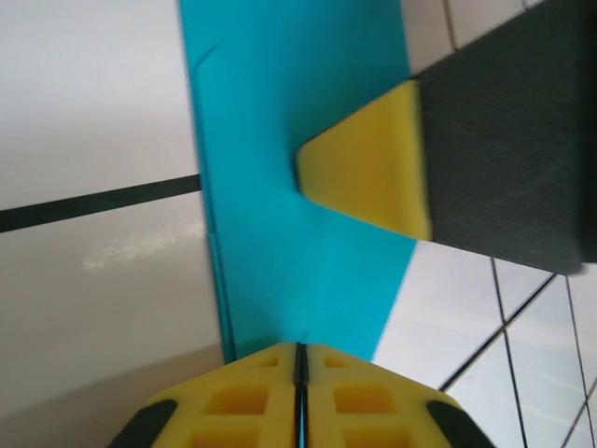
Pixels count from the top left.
How far from the surface at x=292, y=277 is the sheet at x=280, y=140?
A: 39 millimeters B: 19 millimeters
-> A
Measure how far the surface at x=567, y=104 and the surface at x=57, y=84 are from each other.
A: 100 millimeters B: 185 millimeters C: 54 millimeters
-> A
What's the depth of the surface at x=434, y=163 in this frame?
A: 158 millimeters B: 322 millimeters C: 653 millimeters D: 78 millimeters
-> D
Need to know the nearer one: the sheet at x=280, y=140 or the surface at x=567, y=104.
A: the sheet at x=280, y=140 B: the surface at x=567, y=104
-> B
